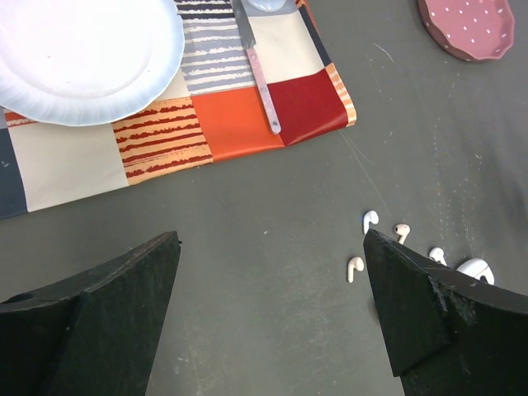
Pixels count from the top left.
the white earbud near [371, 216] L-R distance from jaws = Right: 12.9cm.
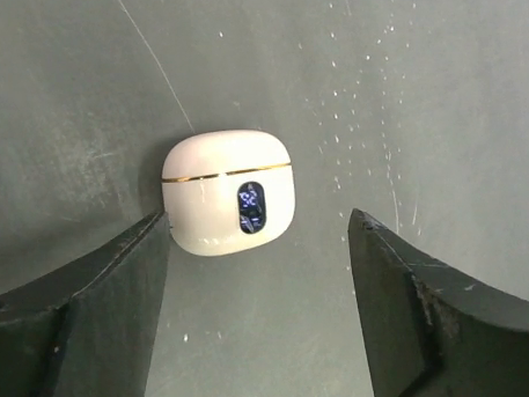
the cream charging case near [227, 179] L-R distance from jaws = Left: 1.1cm.
